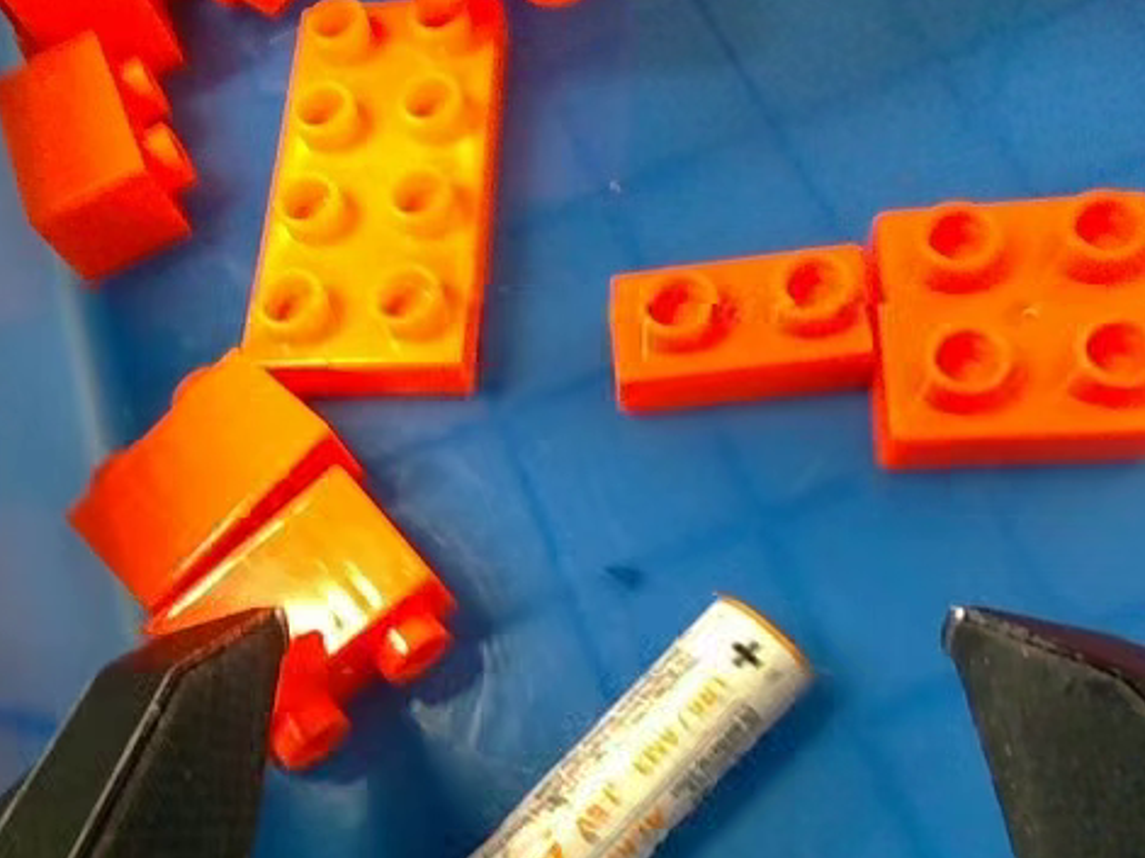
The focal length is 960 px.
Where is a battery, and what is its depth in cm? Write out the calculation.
Location: (623, 793)
Endpoints: (573, 749), (664, 836)
Apparent size = √((664 - 573)² + (836 - 749)²) = 126 px
Actual size ≈ 1.4 cm
Depth = focal length × actual size / apparent size = 960 × 1.4 / 126 = 10.7 cm
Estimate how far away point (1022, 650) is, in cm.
8.7
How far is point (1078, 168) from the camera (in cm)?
13.0
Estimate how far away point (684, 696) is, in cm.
10.7
